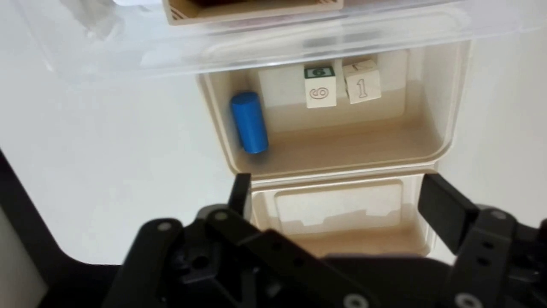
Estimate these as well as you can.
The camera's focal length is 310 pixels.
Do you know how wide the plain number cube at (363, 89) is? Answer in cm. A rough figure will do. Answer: 4 centimeters.
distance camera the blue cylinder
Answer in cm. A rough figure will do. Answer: 34 centimeters.
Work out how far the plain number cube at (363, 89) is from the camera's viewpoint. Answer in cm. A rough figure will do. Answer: 33 centimeters.
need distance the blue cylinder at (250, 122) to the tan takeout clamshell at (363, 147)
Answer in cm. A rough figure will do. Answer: 13 centimeters.
